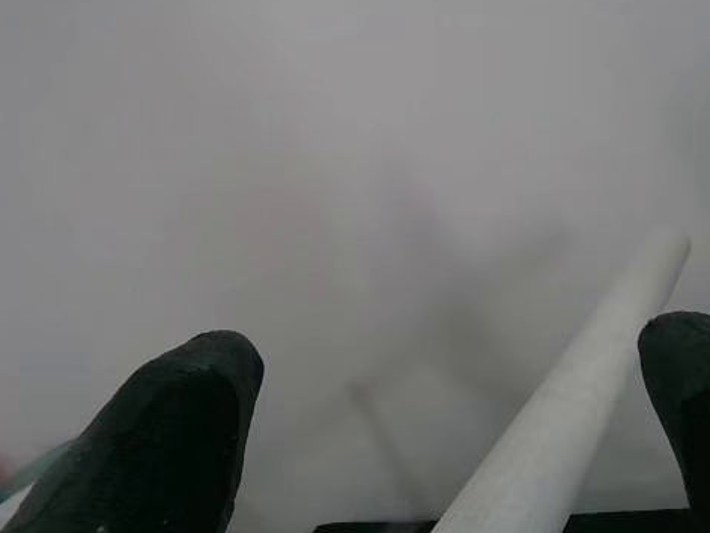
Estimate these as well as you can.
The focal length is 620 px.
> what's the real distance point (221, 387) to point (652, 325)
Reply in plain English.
I get 2.7 in.
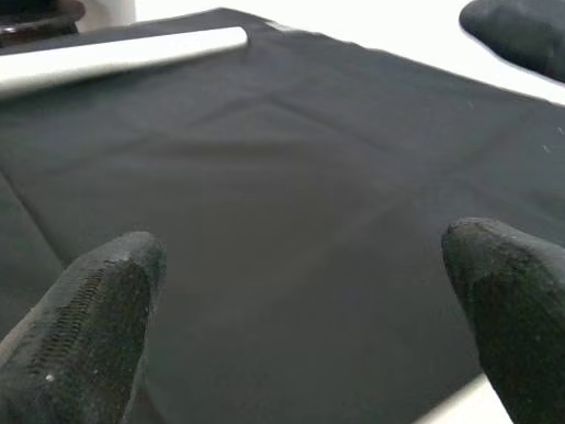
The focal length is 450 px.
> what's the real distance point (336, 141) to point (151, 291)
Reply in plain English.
I get 13.8 in.
